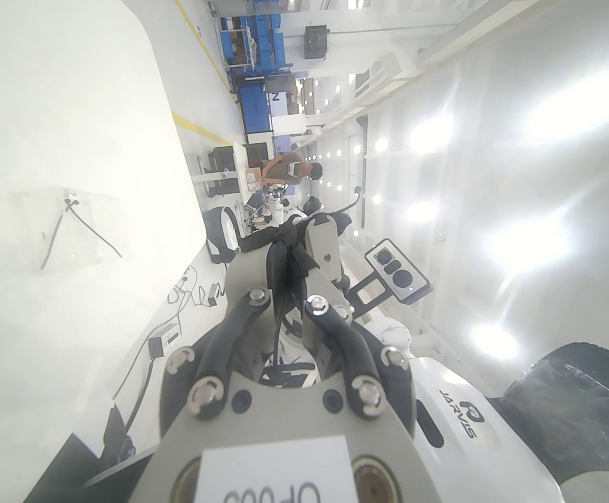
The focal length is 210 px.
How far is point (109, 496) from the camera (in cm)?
51.0
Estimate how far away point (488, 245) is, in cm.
344.8
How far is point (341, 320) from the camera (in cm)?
8.5
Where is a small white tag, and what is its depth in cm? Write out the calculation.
Location: (309, 470)
Opposite edges: (200, 469), (351, 469)
Size in pixels = 351 - 200 = 151 px
Actual size ≈ 3.5 cm
Depth = focal length * actual size / size in pixels = 210 * 3.5 / 151 = 4.9 cm
